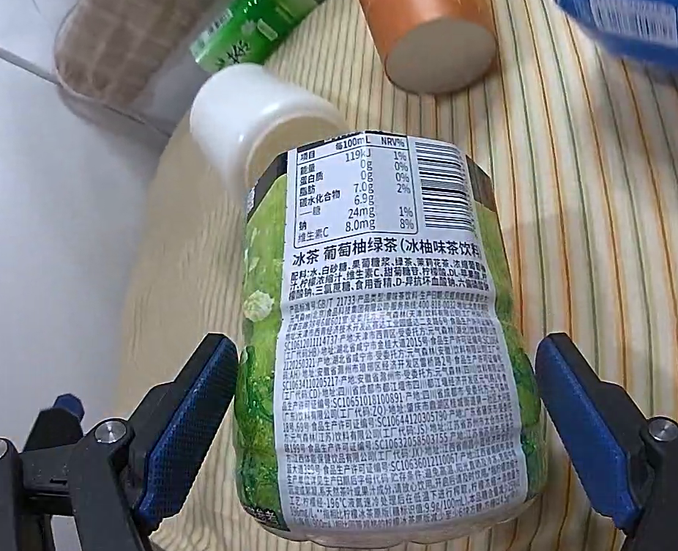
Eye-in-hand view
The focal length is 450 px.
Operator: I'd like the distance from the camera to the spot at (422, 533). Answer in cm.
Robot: 7.6 cm
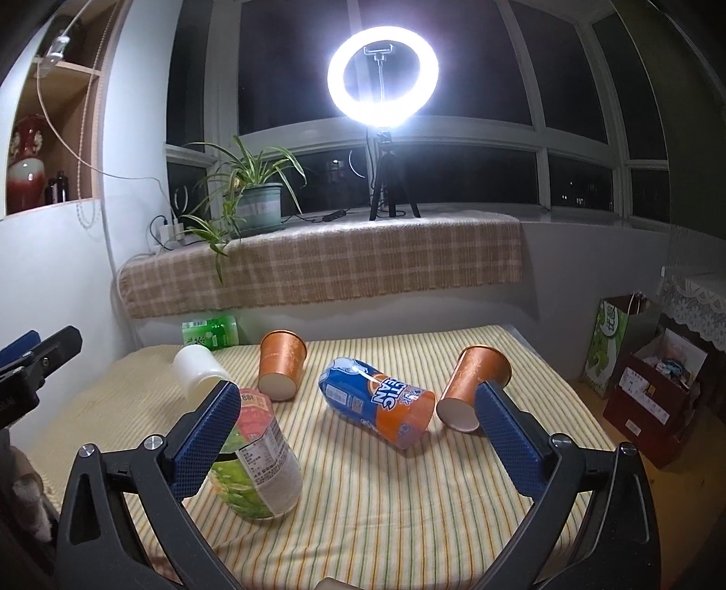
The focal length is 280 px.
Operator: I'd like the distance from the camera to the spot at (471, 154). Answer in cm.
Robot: 111.2 cm
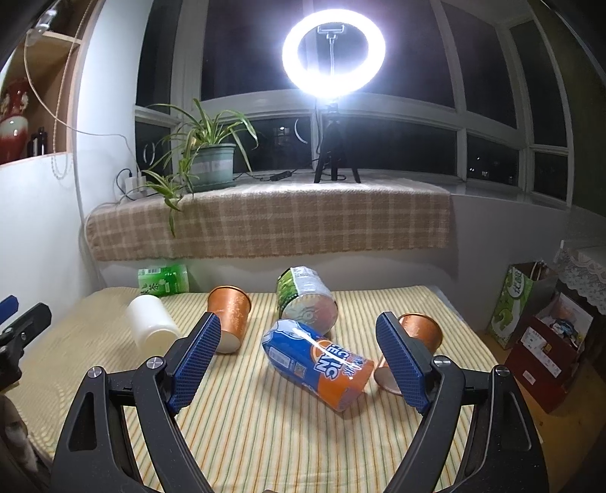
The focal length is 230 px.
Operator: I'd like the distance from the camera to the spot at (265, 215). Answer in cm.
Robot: 43.7 cm
